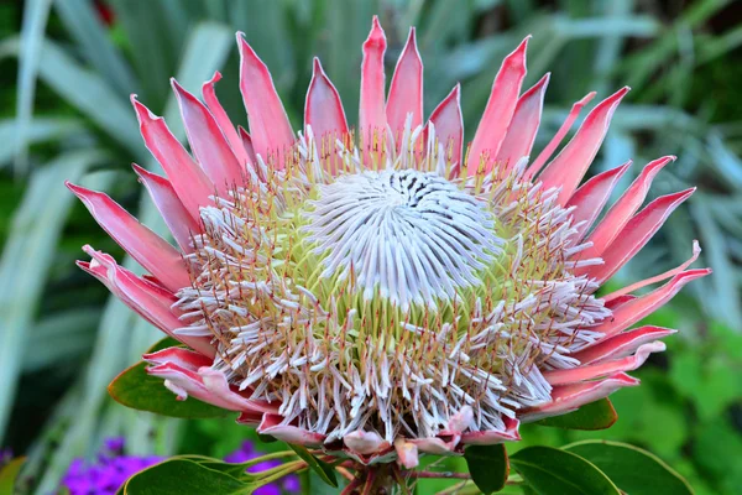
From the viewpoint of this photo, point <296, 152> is 376 millimetres away.
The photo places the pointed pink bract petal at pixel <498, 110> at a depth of 382 millimetres.
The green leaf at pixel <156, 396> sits 340 millimetres from the camera.
